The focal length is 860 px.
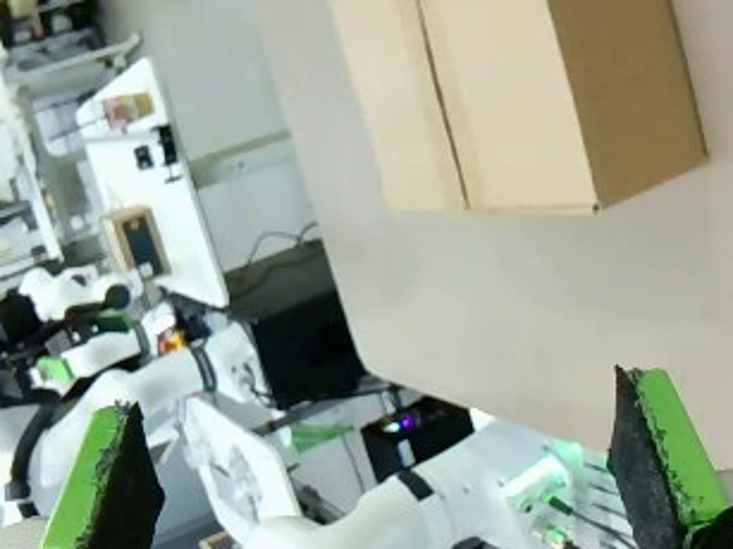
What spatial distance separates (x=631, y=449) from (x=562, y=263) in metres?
0.588

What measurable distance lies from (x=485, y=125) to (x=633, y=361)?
244mm

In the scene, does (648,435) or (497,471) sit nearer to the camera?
(648,435)

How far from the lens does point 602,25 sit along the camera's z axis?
0.474 meters

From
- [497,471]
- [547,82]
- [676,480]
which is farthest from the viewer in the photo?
[497,471]

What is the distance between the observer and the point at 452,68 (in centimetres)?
55.4

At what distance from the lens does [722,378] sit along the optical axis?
0.579m

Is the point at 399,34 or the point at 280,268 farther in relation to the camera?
the point at 280,268

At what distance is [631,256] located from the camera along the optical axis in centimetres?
62.3

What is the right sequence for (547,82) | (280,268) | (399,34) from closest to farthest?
1. (547,82)
2. (399,34)
3. (280,268)

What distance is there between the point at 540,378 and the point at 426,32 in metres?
0.363

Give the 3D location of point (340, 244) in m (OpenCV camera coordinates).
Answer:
(-0.033, -0.037, 1.091)

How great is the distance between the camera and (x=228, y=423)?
2.229 meters

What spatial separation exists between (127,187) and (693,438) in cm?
224.0

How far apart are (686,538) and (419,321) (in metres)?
0.870

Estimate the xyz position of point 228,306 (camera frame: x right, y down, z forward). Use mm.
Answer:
(-339, 81, 2119)

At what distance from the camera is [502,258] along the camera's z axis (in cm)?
78.1

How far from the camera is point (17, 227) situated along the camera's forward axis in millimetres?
5153

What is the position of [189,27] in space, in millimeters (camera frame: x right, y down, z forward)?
(-783, -1090, 3689)

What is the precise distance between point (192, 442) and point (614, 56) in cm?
239.1

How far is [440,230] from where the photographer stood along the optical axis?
85.9 centimetres

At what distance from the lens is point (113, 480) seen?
130 millimetres
